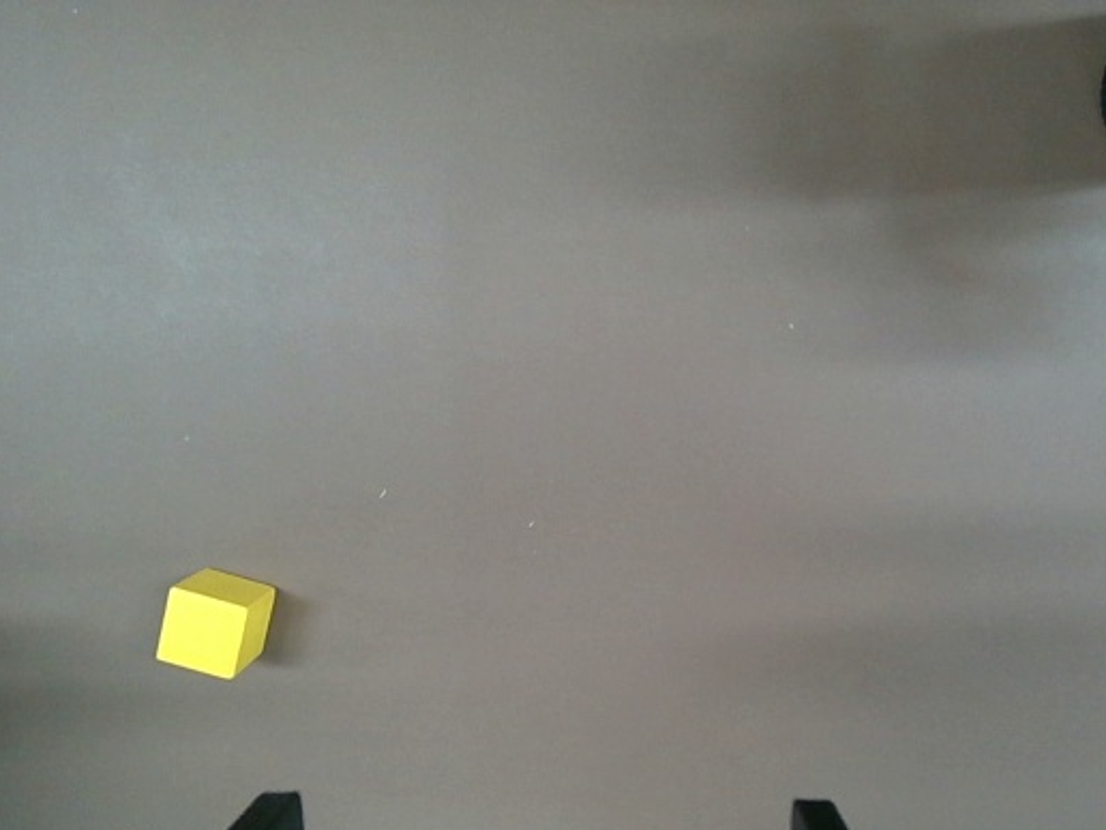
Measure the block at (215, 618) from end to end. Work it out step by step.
True span ≈ 6.6 cm
Endpoints: (201, 672), (229, 573)
Span in pixels = √((229 - 201)² + (672 - 573)²) = 103 px
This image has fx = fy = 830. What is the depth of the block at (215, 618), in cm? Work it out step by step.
Depth = focal length × true span / span in pixels = 830 × 6.6 / 103 = 53.2 cm
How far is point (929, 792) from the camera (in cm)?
58.7
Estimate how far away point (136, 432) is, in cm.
53.2
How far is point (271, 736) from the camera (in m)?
0.57
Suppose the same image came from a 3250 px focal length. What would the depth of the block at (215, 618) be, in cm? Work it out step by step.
Depth = focal length × true span / span in pixels = 3250 × 6.6 / 103 = 208.3 cm
